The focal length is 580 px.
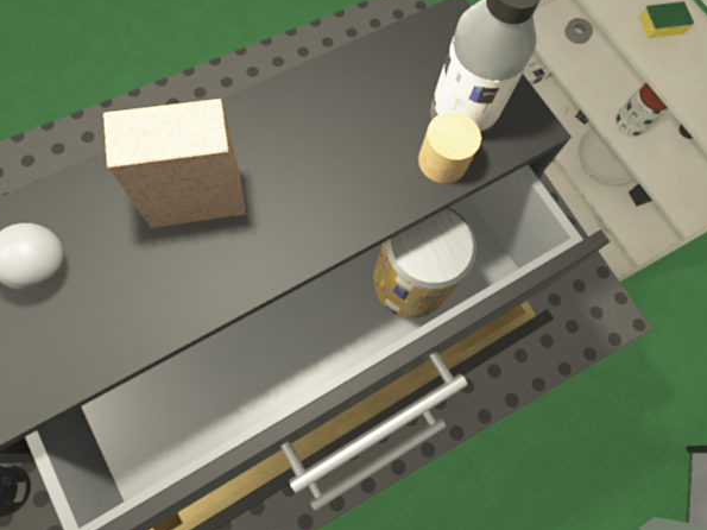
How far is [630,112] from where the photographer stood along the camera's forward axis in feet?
4.66

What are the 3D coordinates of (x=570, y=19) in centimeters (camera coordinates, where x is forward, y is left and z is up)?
(159.0, -59.7, 67.4)

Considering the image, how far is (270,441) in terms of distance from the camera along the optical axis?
1.258ft

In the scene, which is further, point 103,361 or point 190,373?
point 190,373

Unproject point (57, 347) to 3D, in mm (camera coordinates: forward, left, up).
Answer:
(380, 191, -53)

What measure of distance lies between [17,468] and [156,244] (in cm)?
55.8

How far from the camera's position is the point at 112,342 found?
1.257 ft

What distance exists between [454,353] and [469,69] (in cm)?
41.0

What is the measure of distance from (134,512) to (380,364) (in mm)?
181

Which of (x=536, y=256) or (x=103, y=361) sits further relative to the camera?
(x=536, y=256)

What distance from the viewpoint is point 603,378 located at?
1.75 m

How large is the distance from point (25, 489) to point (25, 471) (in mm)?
29

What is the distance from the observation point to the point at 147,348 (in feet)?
1.26

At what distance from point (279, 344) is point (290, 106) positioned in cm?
21.7

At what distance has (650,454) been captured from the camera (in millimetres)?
1685

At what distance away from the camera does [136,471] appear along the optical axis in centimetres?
50.0

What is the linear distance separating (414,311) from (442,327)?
11.4 cm

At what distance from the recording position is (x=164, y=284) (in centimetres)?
39.7

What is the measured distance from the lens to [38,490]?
0.79 meters

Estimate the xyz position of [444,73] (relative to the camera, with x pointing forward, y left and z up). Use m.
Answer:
(0.403, -0.064, 0.133)
